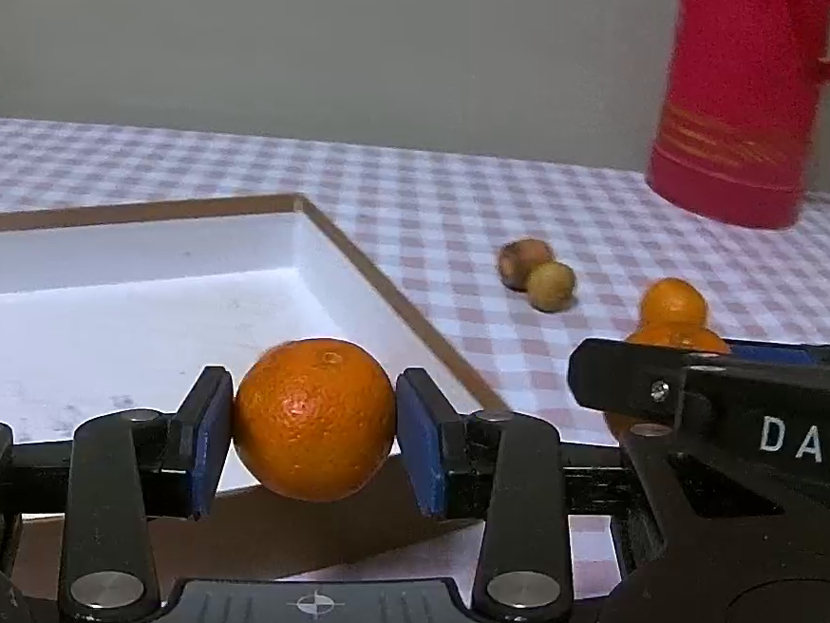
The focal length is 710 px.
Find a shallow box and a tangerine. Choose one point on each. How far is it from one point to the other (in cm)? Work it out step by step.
Shallow box: at (55, 318), depth ≈ 32.5 cm
Tangerine: at (313, 412), depth ≈ 13.2 cm
Gap across the image ≈ 12.6 cm
Depth gap = 32.5 − 13.2 = 19.3 cm
Straight-line distance = √(gap across the image² + depth gap²) = √(12.6² + 19.3²) = 23.0 cm
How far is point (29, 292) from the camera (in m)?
0.343
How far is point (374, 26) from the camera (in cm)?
63.4
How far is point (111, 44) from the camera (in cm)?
66.3
